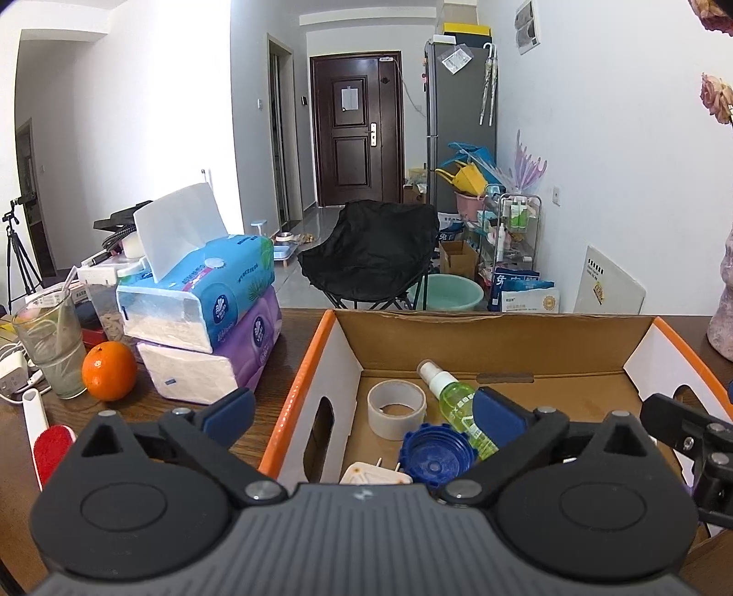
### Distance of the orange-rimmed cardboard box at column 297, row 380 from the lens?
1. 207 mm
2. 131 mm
1

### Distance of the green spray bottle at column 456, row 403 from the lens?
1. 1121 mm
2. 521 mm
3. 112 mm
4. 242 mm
4

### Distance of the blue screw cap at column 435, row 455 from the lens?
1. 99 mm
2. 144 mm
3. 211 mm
3

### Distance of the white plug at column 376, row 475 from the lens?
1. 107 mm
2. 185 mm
2

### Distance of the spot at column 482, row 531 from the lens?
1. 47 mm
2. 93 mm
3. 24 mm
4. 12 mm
1

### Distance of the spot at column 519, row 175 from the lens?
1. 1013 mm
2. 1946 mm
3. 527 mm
2

